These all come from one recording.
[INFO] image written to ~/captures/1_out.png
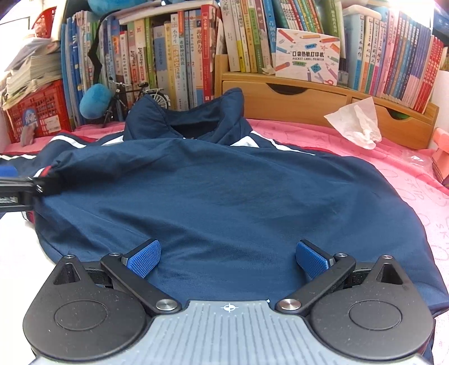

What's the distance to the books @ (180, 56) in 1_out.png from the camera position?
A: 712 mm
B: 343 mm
B
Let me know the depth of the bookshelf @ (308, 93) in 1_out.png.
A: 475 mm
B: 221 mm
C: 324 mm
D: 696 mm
C
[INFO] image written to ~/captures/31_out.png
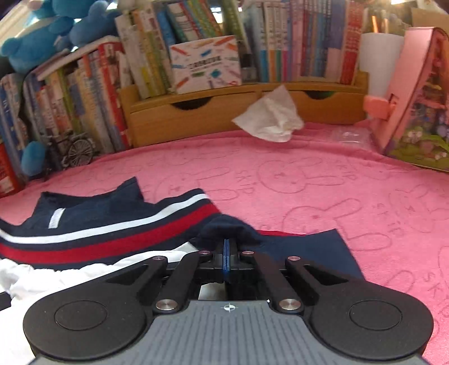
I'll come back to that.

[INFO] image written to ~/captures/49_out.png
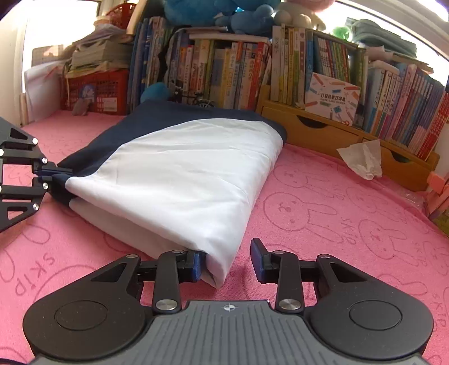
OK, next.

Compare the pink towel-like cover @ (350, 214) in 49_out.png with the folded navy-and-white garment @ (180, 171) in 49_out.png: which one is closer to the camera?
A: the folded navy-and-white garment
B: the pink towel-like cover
A
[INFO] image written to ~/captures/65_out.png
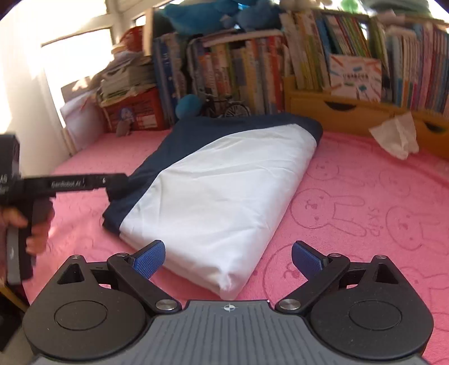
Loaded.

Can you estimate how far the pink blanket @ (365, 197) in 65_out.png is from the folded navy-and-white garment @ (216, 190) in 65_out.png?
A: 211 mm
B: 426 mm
A
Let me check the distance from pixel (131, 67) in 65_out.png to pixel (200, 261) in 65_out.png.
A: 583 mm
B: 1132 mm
A
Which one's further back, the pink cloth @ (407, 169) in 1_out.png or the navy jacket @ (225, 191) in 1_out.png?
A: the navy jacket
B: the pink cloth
B
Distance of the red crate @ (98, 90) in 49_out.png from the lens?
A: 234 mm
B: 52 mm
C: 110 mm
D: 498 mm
D
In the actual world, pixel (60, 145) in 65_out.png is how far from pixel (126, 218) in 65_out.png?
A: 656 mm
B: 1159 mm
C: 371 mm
A
